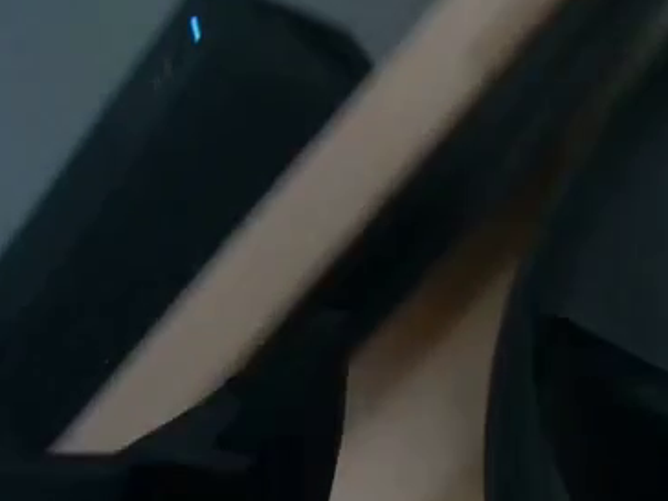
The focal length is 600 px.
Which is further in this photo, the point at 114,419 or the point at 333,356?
the point at 114,419

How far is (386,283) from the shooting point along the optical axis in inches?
5.18

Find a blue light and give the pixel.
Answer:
(195,30)

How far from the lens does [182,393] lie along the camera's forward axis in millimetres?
143

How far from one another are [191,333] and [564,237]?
8.6cm

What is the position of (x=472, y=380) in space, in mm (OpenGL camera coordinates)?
(33, -31, -139)

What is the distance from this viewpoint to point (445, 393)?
141 millimetres

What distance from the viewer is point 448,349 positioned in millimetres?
139

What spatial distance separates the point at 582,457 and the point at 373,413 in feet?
0.222

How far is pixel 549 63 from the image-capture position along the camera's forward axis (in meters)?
0.120

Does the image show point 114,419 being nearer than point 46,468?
No

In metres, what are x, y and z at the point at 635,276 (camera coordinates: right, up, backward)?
(0.063, -0.005, -0.118)

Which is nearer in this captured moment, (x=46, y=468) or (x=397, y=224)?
(x=46, y=468)

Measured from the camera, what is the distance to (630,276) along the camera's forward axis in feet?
0.388

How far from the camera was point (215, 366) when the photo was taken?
0.142 metres

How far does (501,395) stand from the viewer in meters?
0.121
